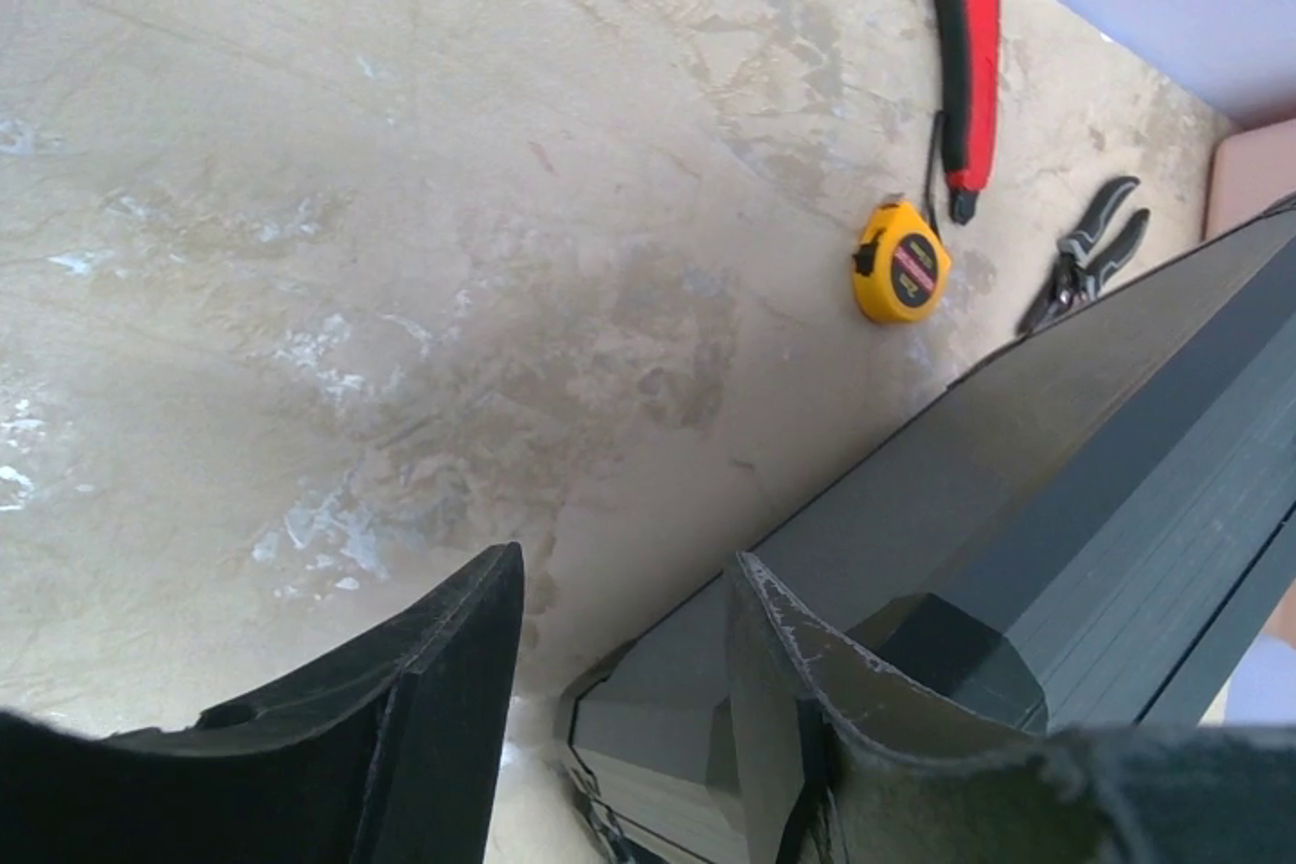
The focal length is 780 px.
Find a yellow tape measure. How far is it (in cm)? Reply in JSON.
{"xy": [902, 261], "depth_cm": 41.6}
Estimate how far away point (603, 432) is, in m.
0.35
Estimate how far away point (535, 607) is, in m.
0.34
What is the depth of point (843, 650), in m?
0.09
